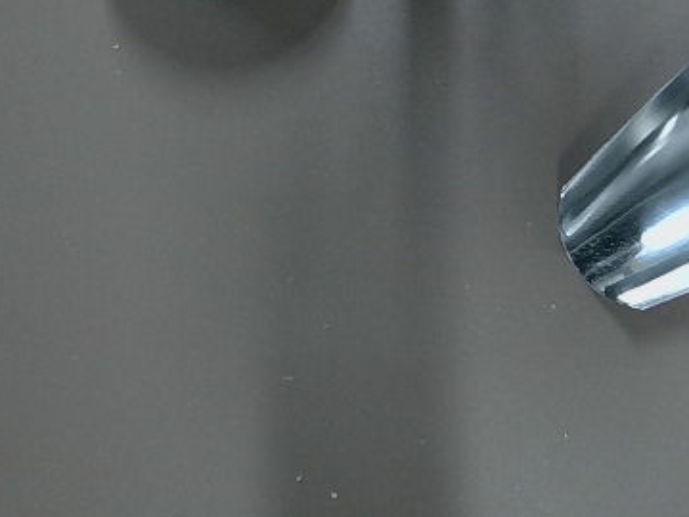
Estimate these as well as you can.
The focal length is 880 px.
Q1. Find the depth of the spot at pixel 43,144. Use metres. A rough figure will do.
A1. 0.49 metres or so.

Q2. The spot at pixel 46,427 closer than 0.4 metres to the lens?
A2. No.

